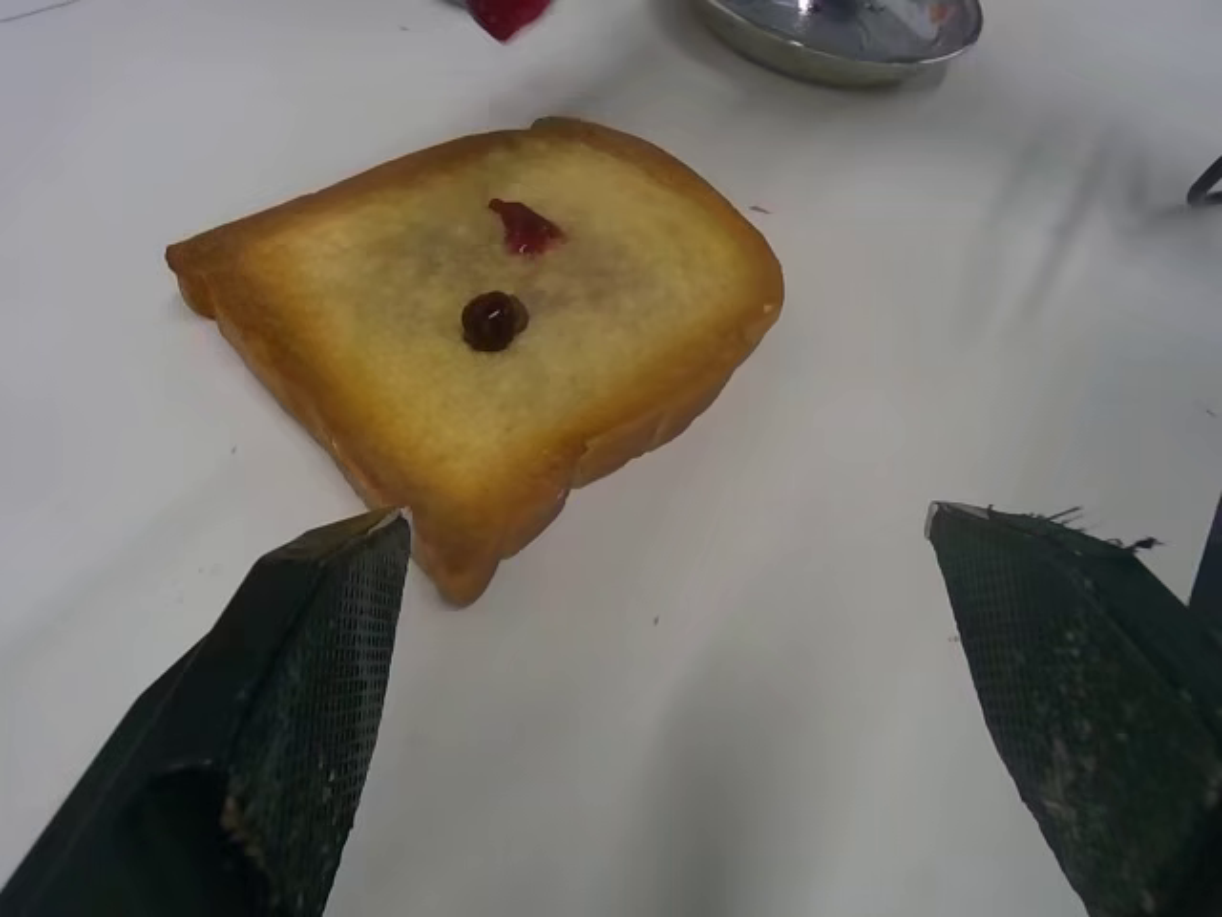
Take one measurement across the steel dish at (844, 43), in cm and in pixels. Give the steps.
True span ≈ 10.2 cm
Edge pixels: (726, 43), (974, 43)
Span in pixels = 974 - 726 = 248 px
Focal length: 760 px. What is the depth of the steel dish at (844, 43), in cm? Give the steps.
Distance from the camera = focal length × true span / span in pixels = 760 × 10.2 / 248 = 31.3 cm
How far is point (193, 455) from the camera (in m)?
0.171
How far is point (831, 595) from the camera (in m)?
0.177
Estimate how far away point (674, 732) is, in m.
0.154
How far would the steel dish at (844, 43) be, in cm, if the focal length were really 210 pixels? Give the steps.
Distance from the camera = focal length × true span / span in pixels = 210 × 10.2 / 248 = 8.6 cm
